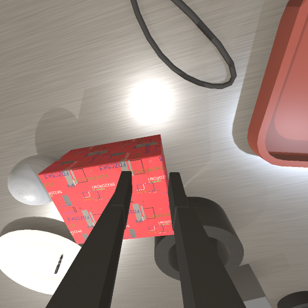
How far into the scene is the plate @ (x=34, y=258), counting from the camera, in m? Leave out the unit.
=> 0.275
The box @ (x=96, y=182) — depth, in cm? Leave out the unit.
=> 13.7
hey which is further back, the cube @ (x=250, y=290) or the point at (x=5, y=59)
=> cube @ (x=250, y=290)
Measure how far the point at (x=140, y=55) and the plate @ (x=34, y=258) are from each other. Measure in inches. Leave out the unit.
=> 14.6
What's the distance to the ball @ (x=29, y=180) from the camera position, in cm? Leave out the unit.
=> 14.7
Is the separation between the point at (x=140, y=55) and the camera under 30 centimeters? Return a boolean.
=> true
